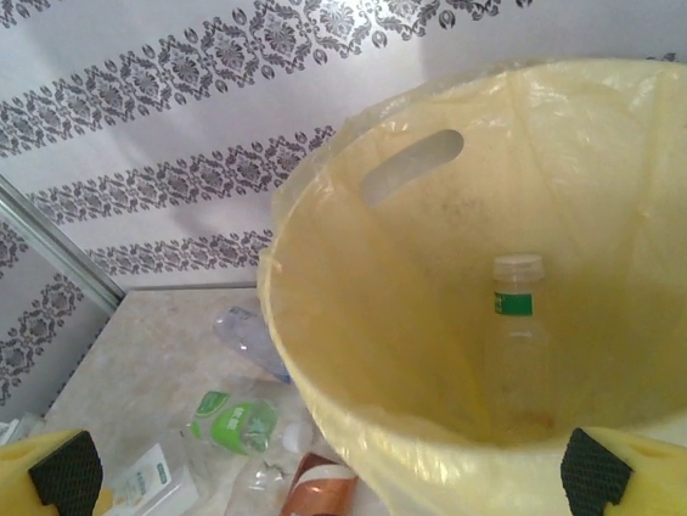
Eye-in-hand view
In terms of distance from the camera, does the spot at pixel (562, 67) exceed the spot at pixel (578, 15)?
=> no
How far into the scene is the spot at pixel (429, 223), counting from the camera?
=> ~0.396 m
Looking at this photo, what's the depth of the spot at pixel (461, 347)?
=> ~0.428 m
